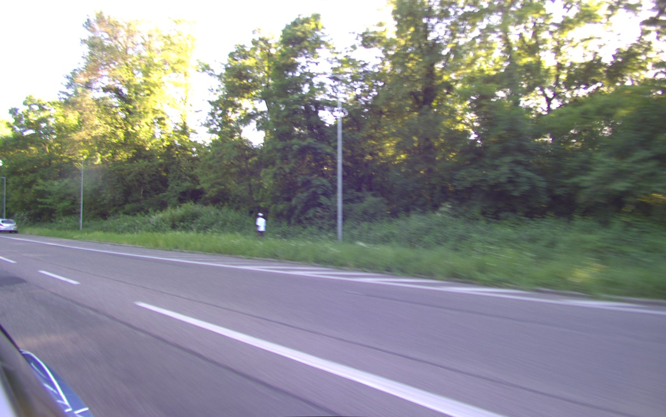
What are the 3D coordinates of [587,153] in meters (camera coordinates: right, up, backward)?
(10.32, 2.09, -13.78)

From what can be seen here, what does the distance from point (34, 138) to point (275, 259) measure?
54841 millimetres

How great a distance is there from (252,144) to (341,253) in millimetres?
18693

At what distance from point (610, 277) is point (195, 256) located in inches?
499

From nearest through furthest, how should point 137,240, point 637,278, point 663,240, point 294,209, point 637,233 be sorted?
point 637,278 < point 663,240 < point 637,233 < point 137,240 < point 294,209

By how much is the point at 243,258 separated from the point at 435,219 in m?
8.55

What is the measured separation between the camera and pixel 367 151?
23.3 meters

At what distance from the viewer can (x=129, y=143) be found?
1517 inches

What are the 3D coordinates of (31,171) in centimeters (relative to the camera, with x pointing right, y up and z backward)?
(-4397, 521, -5134)

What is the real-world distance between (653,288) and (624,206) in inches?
287

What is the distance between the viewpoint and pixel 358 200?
68.6 ft

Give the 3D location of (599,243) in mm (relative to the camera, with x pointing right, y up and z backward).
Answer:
(8865, -1129, -11304)

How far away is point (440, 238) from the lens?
1472 cm

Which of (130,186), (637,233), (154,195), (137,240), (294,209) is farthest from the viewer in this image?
(130,186)

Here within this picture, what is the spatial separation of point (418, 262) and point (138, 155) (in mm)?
39170

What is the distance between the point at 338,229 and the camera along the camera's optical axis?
19.5 m

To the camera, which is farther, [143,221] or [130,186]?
[130,186]

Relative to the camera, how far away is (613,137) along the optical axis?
1471cm

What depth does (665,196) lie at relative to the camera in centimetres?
1131

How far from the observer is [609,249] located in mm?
11044

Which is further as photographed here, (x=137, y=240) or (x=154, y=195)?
(x=154, y=195)

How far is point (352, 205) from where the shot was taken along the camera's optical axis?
21427 mm

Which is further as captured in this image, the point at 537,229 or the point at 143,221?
the point at 143,221
